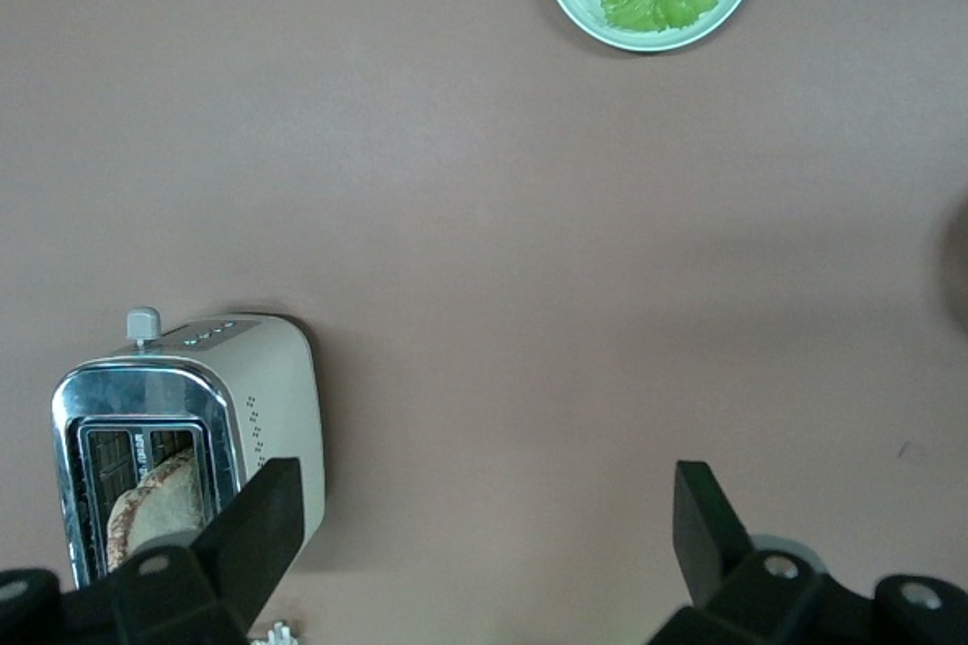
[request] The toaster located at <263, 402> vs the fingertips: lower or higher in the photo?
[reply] Higher
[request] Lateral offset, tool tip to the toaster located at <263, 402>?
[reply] Left 8.5 in
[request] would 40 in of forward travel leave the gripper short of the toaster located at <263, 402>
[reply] No
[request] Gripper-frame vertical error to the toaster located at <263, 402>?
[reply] Down 3.6 in
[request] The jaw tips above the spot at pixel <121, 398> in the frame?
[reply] No
